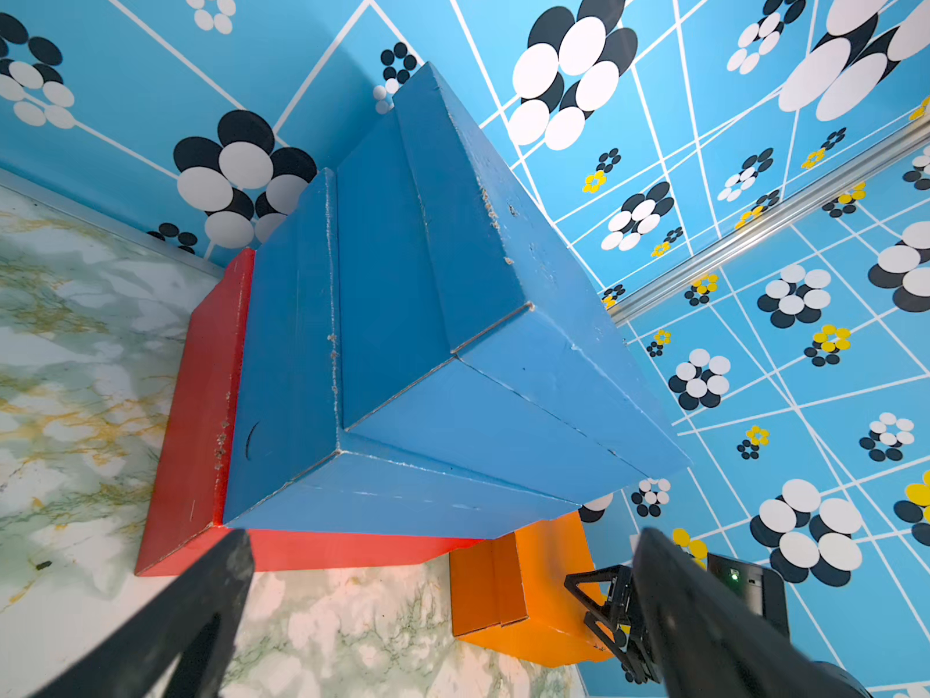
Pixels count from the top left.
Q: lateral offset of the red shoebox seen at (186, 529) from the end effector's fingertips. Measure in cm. left by 16.9 centimetres
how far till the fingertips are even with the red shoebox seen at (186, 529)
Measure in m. 0.117 metres
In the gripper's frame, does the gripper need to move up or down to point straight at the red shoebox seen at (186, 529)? down
